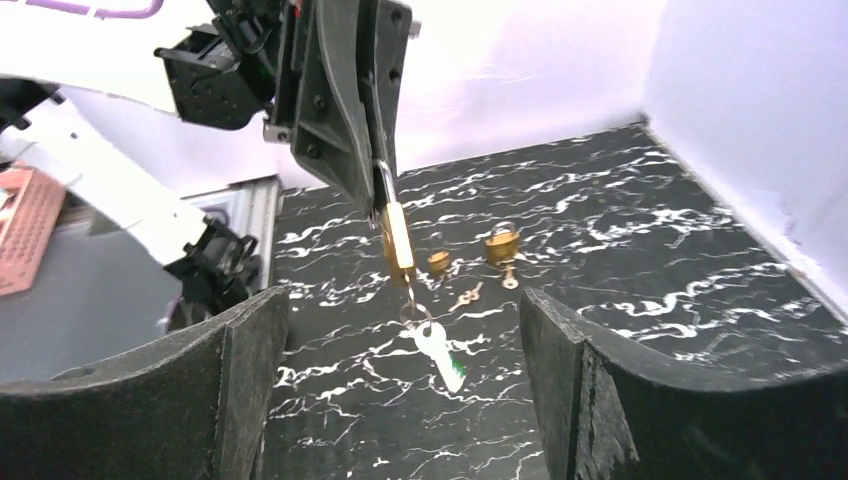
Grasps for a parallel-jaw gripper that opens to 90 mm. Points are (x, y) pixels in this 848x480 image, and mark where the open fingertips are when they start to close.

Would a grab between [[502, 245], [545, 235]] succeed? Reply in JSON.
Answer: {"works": false, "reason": "finger_hits_object"}

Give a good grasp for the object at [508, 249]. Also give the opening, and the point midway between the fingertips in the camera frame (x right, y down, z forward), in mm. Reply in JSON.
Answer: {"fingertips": [[479, 259], [522, 247]], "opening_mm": 67, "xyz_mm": [112, 13, 636]}

